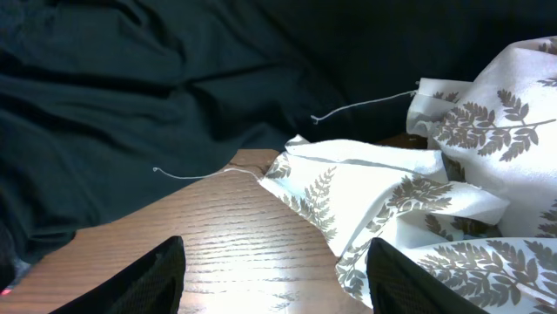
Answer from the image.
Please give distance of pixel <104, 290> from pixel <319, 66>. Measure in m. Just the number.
0.218
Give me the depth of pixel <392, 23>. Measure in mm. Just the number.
230
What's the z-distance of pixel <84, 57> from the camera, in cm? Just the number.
25.5
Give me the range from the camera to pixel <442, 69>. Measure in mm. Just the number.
228
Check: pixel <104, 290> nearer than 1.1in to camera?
no
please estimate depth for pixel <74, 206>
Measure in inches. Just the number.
10.4
